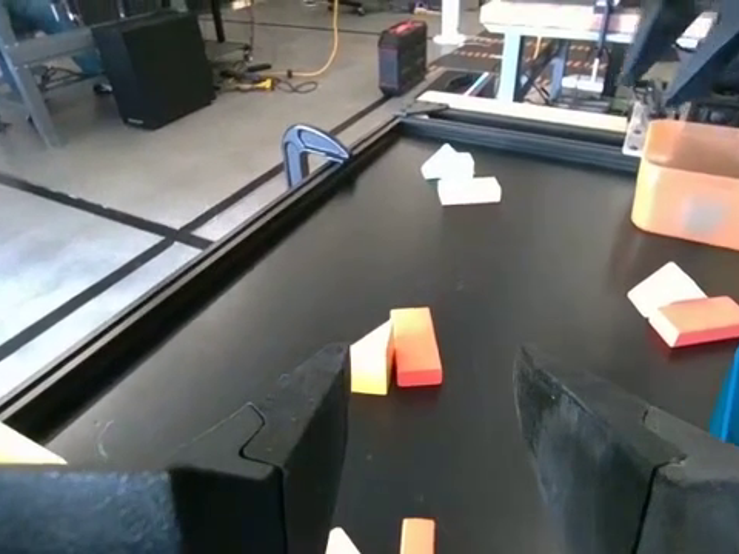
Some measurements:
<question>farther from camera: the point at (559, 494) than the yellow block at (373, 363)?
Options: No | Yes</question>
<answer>No</answer>
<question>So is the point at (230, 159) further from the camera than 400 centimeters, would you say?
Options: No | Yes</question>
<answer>No</answer>
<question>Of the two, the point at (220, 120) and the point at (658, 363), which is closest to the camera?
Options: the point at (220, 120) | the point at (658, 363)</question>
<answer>the point at (658, 363)</answer>
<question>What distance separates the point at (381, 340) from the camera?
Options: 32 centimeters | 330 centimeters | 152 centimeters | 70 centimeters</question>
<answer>32 centimeters</answer>
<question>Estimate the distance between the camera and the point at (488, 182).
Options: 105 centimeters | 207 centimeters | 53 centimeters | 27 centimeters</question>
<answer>53 centimeters</answer>
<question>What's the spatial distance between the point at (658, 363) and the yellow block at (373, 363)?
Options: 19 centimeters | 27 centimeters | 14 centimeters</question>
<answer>19 centimeters</answer>
